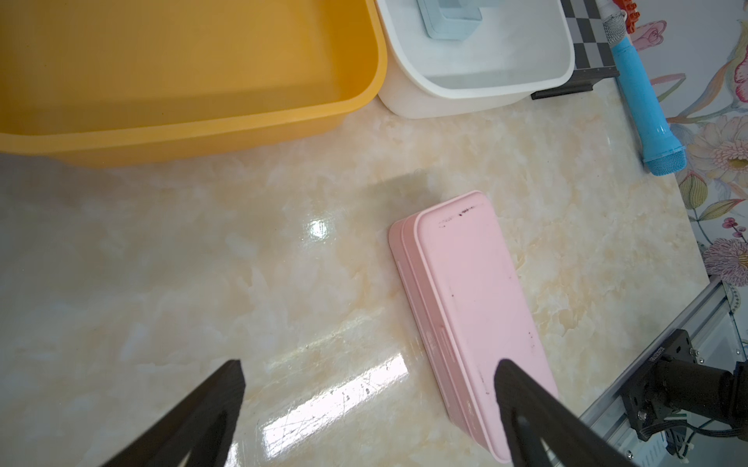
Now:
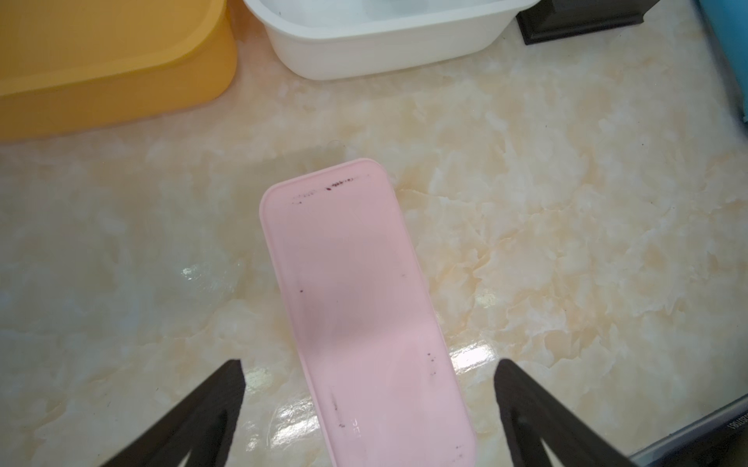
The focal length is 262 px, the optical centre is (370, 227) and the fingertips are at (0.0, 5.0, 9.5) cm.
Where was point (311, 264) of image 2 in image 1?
[456, 274]
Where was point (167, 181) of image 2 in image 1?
[289, 204]
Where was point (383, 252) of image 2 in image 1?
[497, 261]
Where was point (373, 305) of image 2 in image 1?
[496, 301]
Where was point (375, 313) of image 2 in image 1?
[498, 307]
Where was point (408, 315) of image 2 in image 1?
[515, 307]
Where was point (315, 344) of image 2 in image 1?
[465, 335]
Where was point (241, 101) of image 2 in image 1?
[344, 132]
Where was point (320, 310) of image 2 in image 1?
[465, 309]
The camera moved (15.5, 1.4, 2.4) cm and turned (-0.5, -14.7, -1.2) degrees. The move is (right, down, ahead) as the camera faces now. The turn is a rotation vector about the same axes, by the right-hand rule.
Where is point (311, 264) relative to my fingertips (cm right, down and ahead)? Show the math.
Match in image 1: (456, 274)
Lens distortion: small
Corrected for the turn = (456, 274) rotated by (0.5, 14.7, 1.2) degrees = (538, 280)
Parallax in x = 538 - 311 = 227 px
Pixels from centre = 538 - 370 = 168 px
Depth = (focal length · move right - pixels from centre · move ahead) / parallax = (262 · 15.5 - 168 · 2.4) / 227 = (4061 - 403.2) / 227 = 3657.8 / 227 = 16.1 cm
Right of the camera ≈ -3.6 cm
Down from the camera ≈ 2.1 cm
Offset = (right, down, depth) - fingertips = (-3.6, 2.1, 16.1) - (0.0, 5.0, 9.5) = (-3.6, -2.9, 6.6) cm
Would the fingertips close on that exact spot? no
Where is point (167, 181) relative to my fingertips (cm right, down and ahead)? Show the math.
Match in image 1: (289, 204)
Lens distortion: small
Corrected for the turn = (289, 204) rotated by (0.5, 14.7, 1.2) degrees = (359, 202)
Parallax in x = 359 - 167 = 192 px
Pixels from centre = 359 - 370 = -11 px
Depth = (focal length · move right - pixels from centre · move ahead) / parallax = (262 · 15.5 - (-11) · 2.4) / 192 = (4061 - (-26.4)) / 192 = 4087.4 / 192 = 21.3 cm
Right of the camera ≈ -16.6 cm
Down from the camera ≈ -3.5 cm
Offset = (right, down, depth) - fingertips = (-16.6, -3.5, 21.3) - (0.0, 5.0, 9.5) = (-16.6, -8.5, 11.8) cm
Would the fingertips close on that exact spot? no
